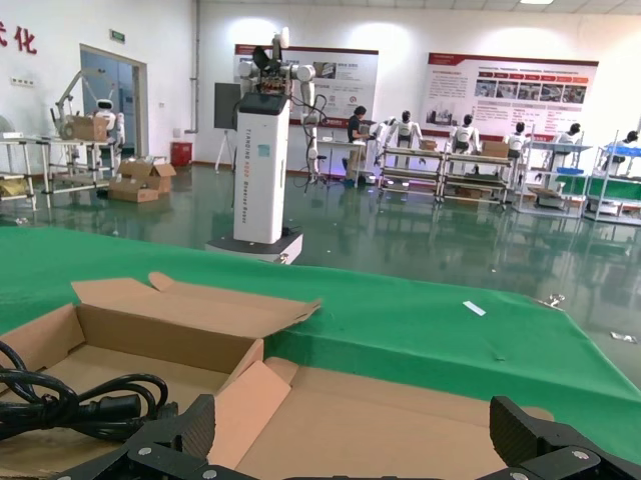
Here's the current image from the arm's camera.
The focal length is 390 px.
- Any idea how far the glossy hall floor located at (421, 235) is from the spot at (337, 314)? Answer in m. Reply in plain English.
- The estimated distance from the spot at (337, 314) to the glossy hall floor located at (421, 235) is 3.696 m.
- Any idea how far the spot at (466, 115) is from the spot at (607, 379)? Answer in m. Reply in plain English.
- The estimated distance from the spot at (607, 379) to the spot at (466, 115) is 6.448 m.
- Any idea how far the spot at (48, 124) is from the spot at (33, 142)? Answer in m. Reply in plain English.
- The estimated distance from the spot at (33, 142) to the spot at (48, 124) is 0.863 m.
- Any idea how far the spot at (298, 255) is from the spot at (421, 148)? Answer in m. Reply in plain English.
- The estimated distance from the spot at (421, 148) to the spot at (298, 255) is 3.697 m.
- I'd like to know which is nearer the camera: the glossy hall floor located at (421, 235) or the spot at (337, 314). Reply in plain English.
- Between the glossy hall floor located at (421, 235) and the spot at (337, 314), the one closer to the camera is the spot at (337, 314).
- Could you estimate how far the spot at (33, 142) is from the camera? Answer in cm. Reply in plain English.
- The distance from the camera to the spot at (33, 142) is 430.7 cm.
